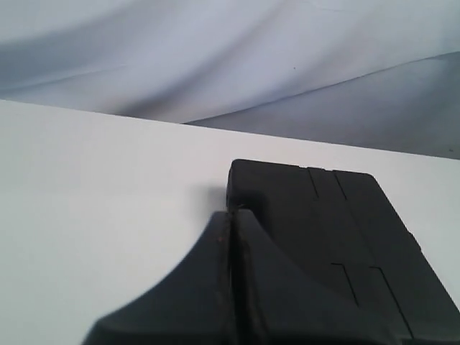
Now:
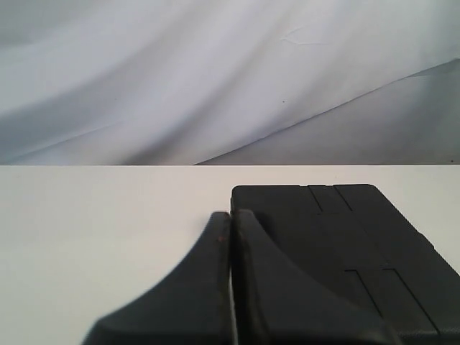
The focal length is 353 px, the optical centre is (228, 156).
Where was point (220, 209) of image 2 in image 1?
[217, 178]
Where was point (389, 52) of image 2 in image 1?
[411, 31]
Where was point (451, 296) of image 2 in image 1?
[429, 302]
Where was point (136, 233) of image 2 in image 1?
[132, 193]
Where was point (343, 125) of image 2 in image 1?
[350, 100]
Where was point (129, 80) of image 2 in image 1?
[136, 24]
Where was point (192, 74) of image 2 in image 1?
[204, 27]
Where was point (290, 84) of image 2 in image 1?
[303, 51]
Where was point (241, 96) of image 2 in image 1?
[251, 57]
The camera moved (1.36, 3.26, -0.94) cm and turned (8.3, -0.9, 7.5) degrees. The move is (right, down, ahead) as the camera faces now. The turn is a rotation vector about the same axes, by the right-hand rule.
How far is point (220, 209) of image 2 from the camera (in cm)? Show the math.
Same point in image 1: (217, 178)
Lens distortion: small
With the camera's turn undone = (217, 178) rotated by (-8.3, 0.9, -7.5) degrees = (229, 231)
Disparity in y = 231 - 209 = 22 px
Pixels from centre = 231 - 156 = 75 px
Depth = (focal length * move down - pixels from centre * move ahead) / disparity = (353 * 3.26 - 75 * (-0.94)) / 22 = (1150.78 - (-70.5)) / 22 = 1221.28 / 22 = 55.5 cm
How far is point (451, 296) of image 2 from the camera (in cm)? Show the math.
Same point in image 1: (429, 302)
Lens distortion: small
With the camera's turn undone = (429, 302) rotated by (-8.3, 0.9, -7.5) degrees = (473, 337)
Disparity in y = 337 - 296 = 41 px
Pixels from centre = 337 - 156 = 181 px
Depth = (focal length * move down - pixels from centre * move ahead) / disparity = (353 * 3.26 - 181 * (-0.94)) / 41 = (1150.78 - (-170.14)) / 41 = 1320.92 / 41 = 32.2 cm
